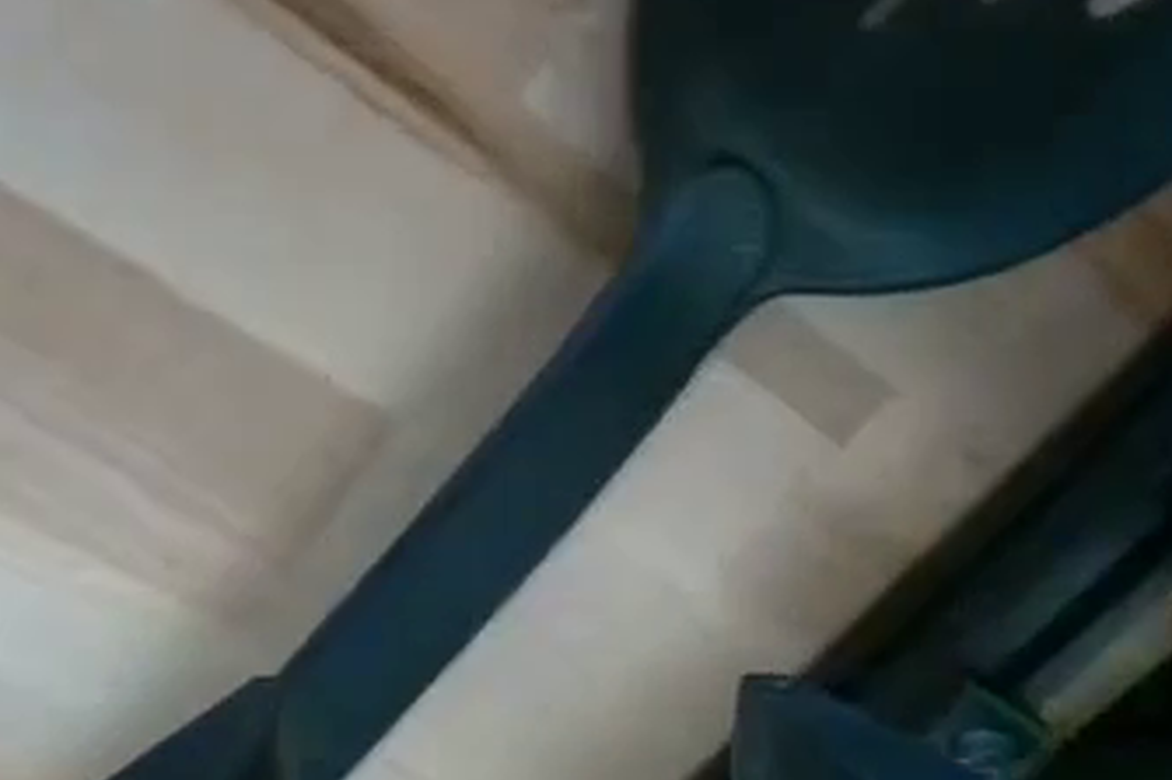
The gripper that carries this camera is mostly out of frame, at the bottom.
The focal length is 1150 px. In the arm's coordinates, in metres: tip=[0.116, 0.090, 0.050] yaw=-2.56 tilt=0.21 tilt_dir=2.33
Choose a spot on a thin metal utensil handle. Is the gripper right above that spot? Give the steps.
Thin metal utensil handle: at (463, 554)
Where the gripper would land: (494, 454)
Error right in the picture ~ -0.003 m
Error up in the picture ~ -0.016 m
Picture right, in the arm's axes = (cos(yaw), sin(yaw)) = (cos(-2.56), sin(-2.56)) = (-0.836, -0.549)
Picture up, in the arm's axes = (-sin(yaw), cos(yaw)) = (0.549, -0.836)
Move = error right * picture right + error up * picture up = -0.003 * (-0.836, -0.549) + (-0.016) * (0.549, -0.836) = (-0.006, 0.015) m
Target = tip + move = (0.116, 0.090) + (-0.006, 0.015) = (0.110, 0.105) m
Length of the move = sqrt((-0.006)**2 + 0.015**2) = 0.016 m
Lined up (within 0.02 m)? 0.016 < 0.02, so yes
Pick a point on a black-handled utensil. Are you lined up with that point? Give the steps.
Black-handled utensil: at (932, 89)
Where the gripper would land: (494, 454)
Error right in the picture ~ 0.051 m
Error up in the picture ~ 0.048 m
Picture right, in the arm's axes = (cos(yaw), sin(yaw)) = (cos(-2.56), sin(-2.56)) = (-0.836, -0.549)
Picture up, in the arm's axes = (-sin(yaw), cos(yaw)) = (0.549, -0.836)
Move = error right * picture right + error up * picture up = 0.051 * (-0.836, -0.549) + 0.048 * (0.549, -0.836) = (-0.016, -0.068) m
Target = tip + move = (0.116, 0.090) + (-0.016, -0.068) = (0.100, 0.022) m
Length of the move = sqrt((-0.016)**2 + (-0.068)**2) = 0.070 m
Lined up (within 0.02 m)? 0.070 >= 0.02, so no
